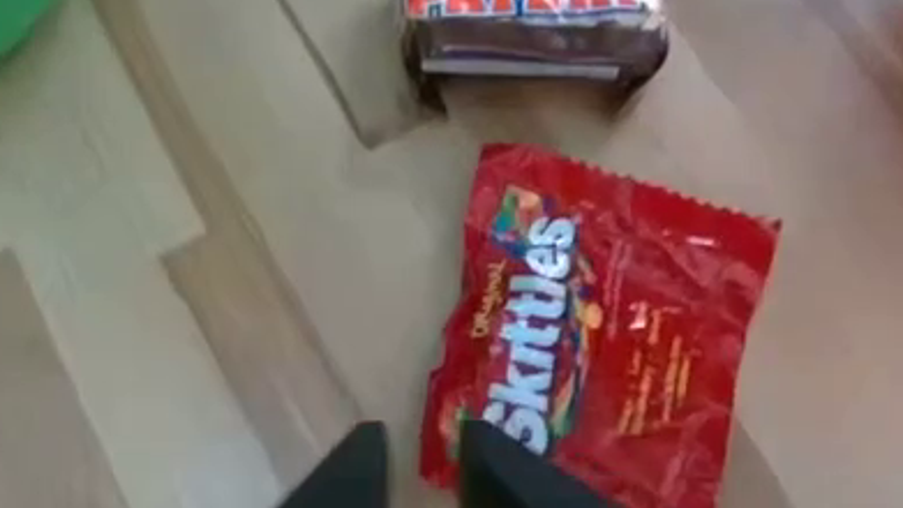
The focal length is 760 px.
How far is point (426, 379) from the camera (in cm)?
17.3
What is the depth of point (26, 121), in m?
0.188
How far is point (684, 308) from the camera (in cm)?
16.4
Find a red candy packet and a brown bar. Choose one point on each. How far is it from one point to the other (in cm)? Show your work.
Red candy packet: at (603, 349), depth: about 16.1 cm
Brown bar: at (532, 26), depth: about 17.0 cm
Offset across the image: about 7.4 cm
Depth offset = 17.0 - 16.1 = 0.9 cm
Distance = sqrt(offset across the image^2 + depth offset^2) = sqrt(7.4^2 + 0.9^2) = 7.5 cm
